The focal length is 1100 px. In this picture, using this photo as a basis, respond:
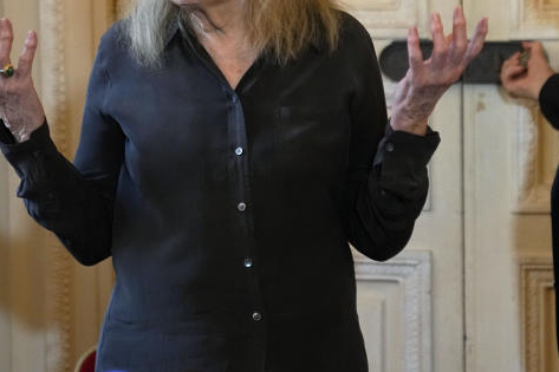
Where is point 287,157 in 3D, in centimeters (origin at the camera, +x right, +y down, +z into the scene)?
(1, -4, 158)

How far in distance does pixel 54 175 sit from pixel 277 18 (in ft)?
1.29

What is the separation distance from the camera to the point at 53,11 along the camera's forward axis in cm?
247

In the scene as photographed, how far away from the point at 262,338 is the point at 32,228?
1.12 metres

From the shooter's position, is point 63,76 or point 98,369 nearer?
point 98,369

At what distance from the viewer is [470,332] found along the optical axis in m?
2.52

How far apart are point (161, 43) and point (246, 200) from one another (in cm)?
27

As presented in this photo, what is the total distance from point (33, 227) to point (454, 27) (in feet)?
4.60

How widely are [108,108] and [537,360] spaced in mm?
1310

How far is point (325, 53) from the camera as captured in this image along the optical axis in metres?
1.63

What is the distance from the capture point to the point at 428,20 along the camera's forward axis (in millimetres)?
2426

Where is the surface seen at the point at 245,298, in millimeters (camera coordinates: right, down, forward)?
(-48, 159, 1580)

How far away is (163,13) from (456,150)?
1.01 m

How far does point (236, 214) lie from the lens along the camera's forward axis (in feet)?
5.19

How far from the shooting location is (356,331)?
1670mm

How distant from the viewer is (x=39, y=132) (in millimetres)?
1575

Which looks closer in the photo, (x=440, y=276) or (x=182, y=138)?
(x=182, y=138)

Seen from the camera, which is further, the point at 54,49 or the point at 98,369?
the point at 54,49

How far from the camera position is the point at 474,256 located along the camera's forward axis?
8.21 feet

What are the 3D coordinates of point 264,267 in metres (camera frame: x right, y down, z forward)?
(-0.02, 0.12, 1.58)

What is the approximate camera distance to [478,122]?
2.46 m
